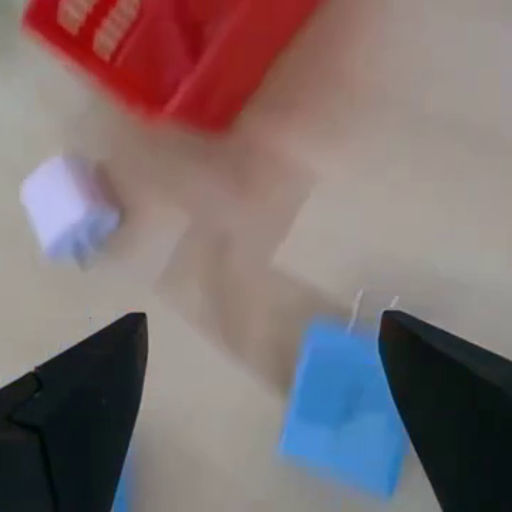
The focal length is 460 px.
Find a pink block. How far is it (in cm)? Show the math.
Position in the image: (68, 206)
Edges: (41, 162), (96, 252)
Apparent size = sqrt((96 - 41)^2 + (252 - 162)^2) = 105 px
Real size ≈ 5.7 cm
Depth = focal length * real size / apparent size = 460 * 5.7 / 105 = 25.0 cm
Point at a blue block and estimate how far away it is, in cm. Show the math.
Position in the image: (344, 406)
Edges: (335, 478), (369, 329)
Apparent size = sqrt((369 - 335)^2 + (478 - 329)^2) = 153 px
Real size ≈ 5.6 cm
Depth = focal length * real size / apparent size = 460 * 5.6 / 153 = 16.8 cm
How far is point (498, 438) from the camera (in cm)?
6.8
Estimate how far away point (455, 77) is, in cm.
19.8
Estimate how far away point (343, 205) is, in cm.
20.9
